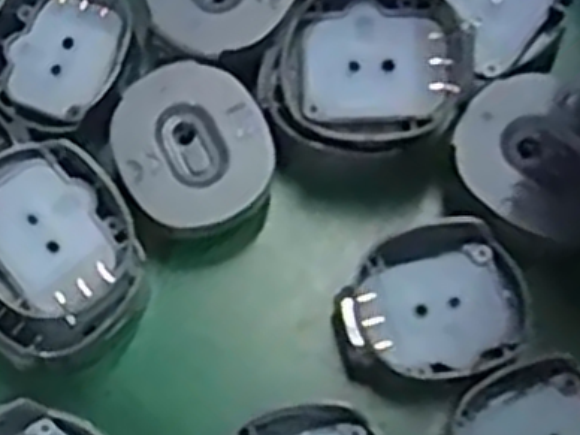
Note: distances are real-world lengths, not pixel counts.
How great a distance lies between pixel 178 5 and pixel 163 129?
0.89 inches

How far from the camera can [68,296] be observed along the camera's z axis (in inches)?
6.34

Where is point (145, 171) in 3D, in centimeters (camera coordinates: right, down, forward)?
(-2.3, -0.8, 17.0)

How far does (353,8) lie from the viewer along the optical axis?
6.76 inches

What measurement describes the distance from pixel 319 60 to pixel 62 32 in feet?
0.155

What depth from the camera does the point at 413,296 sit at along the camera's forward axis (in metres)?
0.172

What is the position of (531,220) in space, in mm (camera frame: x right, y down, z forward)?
(36, 1, 169)

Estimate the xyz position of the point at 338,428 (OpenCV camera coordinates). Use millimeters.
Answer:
(7, 33, 165)

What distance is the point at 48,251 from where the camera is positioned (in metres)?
0.162

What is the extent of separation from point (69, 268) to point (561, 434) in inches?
3.11

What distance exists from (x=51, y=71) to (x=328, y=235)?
5.6cm

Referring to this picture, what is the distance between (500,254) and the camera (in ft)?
0.567

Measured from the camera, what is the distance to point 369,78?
0.563ft

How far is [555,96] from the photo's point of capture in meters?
0.175

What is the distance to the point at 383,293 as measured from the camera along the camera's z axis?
17.1 cm

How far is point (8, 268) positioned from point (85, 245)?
13mm

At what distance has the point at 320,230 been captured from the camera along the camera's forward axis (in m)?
0.188
